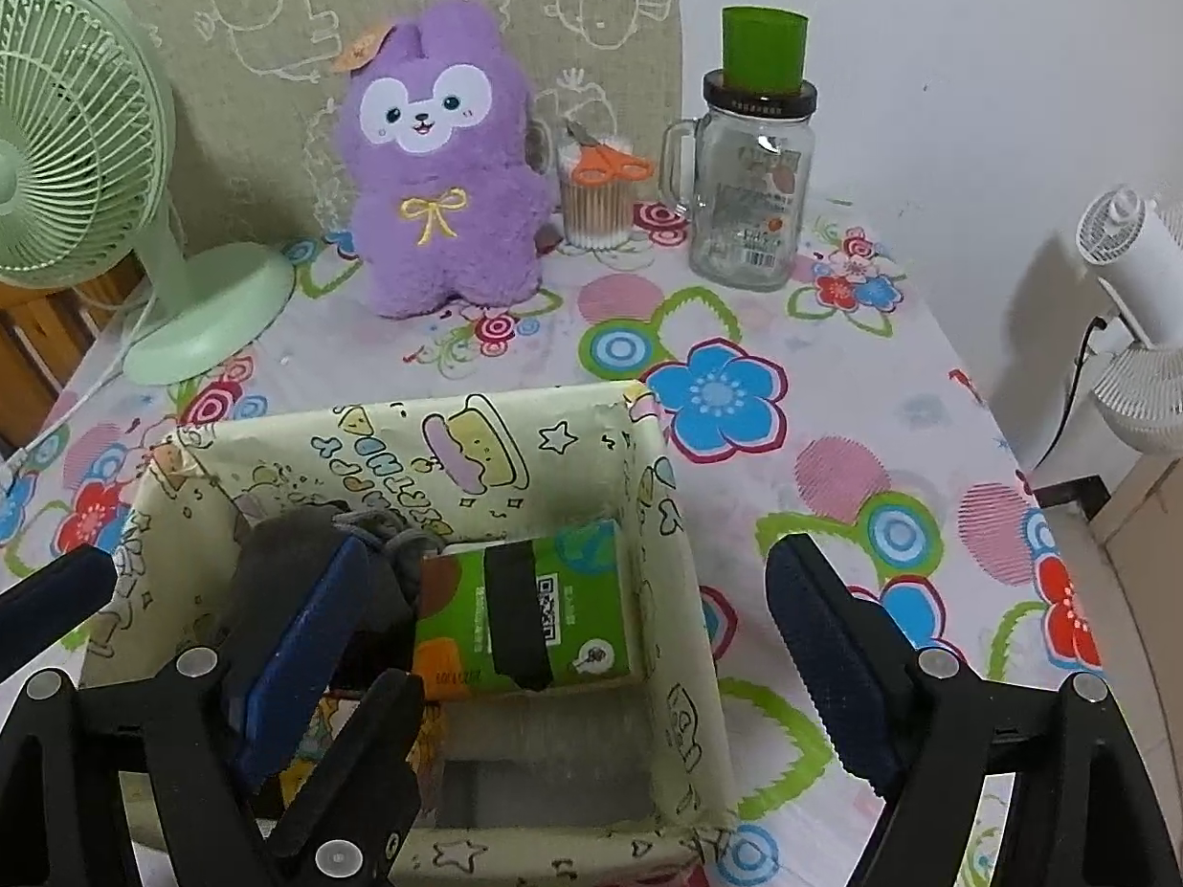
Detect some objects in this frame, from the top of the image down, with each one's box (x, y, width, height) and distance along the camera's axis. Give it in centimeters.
1. purple plush toy: [336, 0, 216, 318], 34.7 cm
2. green plastic cup: [722, 6, 86, 88], 28.6 cm
3. glass mason jar: [660, 70, 157, 221], 33.6 cm
4. orange scissors: [566, 119, 89, 69], 37.2 cm
5. cotton swab container: [557, 131, 96, 119], 35.8 cm
6. green package: [413, 520, 217, 180], 17.0 cm

